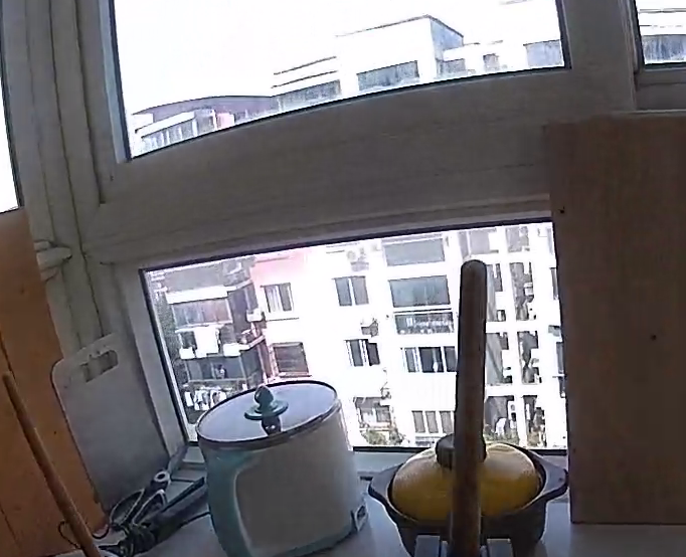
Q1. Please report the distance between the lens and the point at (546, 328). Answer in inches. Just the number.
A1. 26.5

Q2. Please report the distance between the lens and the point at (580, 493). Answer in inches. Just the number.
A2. 22.8

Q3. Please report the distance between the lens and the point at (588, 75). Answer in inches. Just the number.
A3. 21.3

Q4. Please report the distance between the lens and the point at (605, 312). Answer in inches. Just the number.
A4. 21.4

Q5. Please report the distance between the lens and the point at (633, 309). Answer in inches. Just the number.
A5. 20.9

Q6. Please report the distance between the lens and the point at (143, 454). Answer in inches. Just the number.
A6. 34.4

